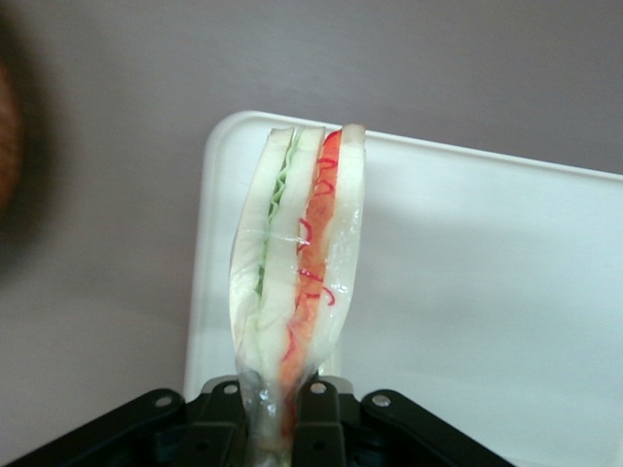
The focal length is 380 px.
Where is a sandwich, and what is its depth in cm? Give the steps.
Position in the image: (296, 263)
Opposite edges: (230, 288), (350, 300)
Span in pixels = √((350 − 230)² + (300 − 288)²) = 121 px
Physical span ≈ 4.2 cm
Distance from the camera = focal length × physical span ÷ span in pixels = 380 × 4.2 ÷ 121 = 13.2 cm
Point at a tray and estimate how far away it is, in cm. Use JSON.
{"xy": [468, 292], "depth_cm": 28.9}
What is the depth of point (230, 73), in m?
0.262
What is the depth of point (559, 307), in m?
0.288
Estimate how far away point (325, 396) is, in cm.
11.3
